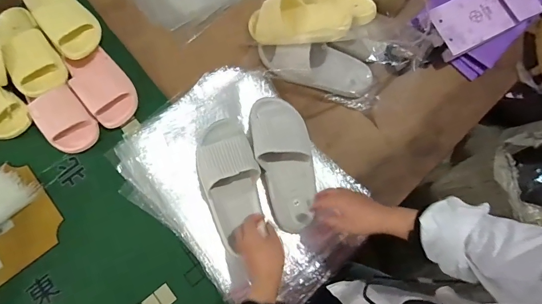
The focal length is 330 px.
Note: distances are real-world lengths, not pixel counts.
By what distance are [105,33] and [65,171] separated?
12.69 inches

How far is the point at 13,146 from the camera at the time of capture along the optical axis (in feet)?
2.288

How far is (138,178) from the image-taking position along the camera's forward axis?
67.0 cm

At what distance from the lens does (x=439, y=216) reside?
44.1 centimetres

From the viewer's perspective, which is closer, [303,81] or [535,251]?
[535,251]

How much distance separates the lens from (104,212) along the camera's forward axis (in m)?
0.675

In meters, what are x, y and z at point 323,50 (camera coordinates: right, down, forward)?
(0.116, -0.227, 0.729)

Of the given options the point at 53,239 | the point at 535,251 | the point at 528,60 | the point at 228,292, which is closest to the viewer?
the point at 535,251

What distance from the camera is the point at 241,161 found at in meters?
0.645

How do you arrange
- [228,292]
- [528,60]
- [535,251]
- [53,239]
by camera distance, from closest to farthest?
[535,251] < [228,292] < [53,239] < [528,60]

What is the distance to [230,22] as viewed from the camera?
759 millimetres

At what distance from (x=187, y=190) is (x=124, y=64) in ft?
1.091

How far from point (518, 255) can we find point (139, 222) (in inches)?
24.60

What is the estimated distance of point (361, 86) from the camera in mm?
715

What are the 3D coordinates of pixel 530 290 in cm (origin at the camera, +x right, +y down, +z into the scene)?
(27.0, 14.4, 34.0)

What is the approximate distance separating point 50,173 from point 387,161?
2.385ft

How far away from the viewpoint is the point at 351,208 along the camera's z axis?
540mm

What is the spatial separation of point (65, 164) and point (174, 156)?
0.247m

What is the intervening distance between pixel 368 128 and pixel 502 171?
0.268m

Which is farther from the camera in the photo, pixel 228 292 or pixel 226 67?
pixel 226 67

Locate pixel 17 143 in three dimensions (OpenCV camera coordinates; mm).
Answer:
(-542, -18, 700)

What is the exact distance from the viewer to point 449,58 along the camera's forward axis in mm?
712

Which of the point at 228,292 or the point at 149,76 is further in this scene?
the point at 149,76
